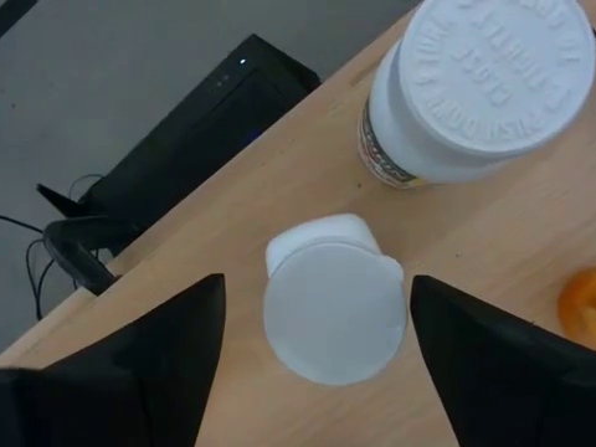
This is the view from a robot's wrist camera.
(1) Sweeping your gaze from the left side of the picture, which of the wider white bottle at x=479, y=81 or the small white bottle at x=333, y=304 would you notice later?
Solution: the wider white bottle
(2) Does moving the wider white bottle at x=479, y=81 to the image centre require decreasing its x-coordinate?
Solution: yes
